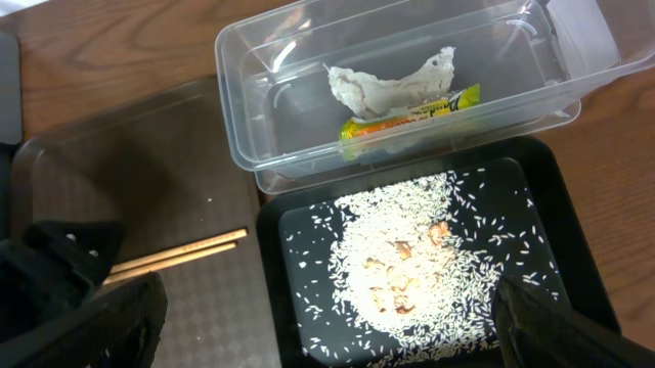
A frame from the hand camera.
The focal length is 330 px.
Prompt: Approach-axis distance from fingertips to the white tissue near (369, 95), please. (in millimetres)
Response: 265 mm or so.

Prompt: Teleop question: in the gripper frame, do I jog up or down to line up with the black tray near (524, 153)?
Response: To aim directly at the black tray near (524, 153), the end effector must shift, in its own frame, down.

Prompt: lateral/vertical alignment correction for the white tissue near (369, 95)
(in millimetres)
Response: Move 43 mm right and 13 mm up to align with the white tissue near (369, 95).

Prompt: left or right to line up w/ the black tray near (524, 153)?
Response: Pretty sure it's right.

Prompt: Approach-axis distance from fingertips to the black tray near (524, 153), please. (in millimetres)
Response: 222 mm forward.

